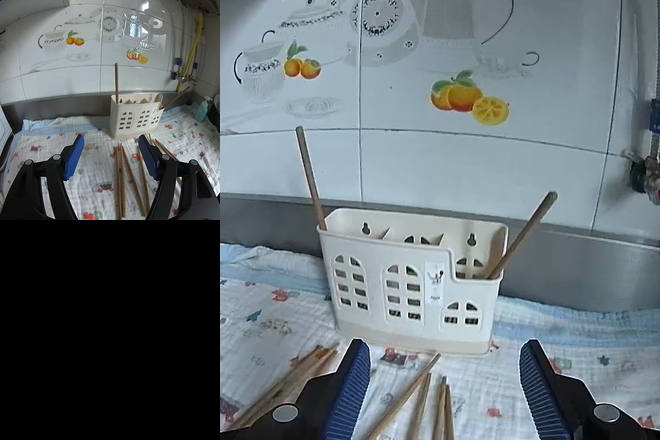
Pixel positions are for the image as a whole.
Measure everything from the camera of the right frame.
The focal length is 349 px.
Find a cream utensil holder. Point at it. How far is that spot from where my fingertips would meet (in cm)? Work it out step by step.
Where the fingertips would meet: pixel (444, 356), depth ≈ 12.9 cm
Cream utensil holder: pixel (412, 279), depth ≈ 34.4 cm
Forward = object depth - fingertip depth = 34.4 - 12.9 = 21.5 cm
Right of the fingertips ≈ -3.0 cm
Down from the fingertips ≈ -1.8 cm
Straight-line distance = sqrt(forward^2 + right^2 + down^2) = sqrt(21.5^2 + (-3.0)^2 + (-1.8)^2) = 21.8 cm
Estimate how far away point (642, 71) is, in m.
0.33
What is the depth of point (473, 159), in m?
0.44
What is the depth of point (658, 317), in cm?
43.9
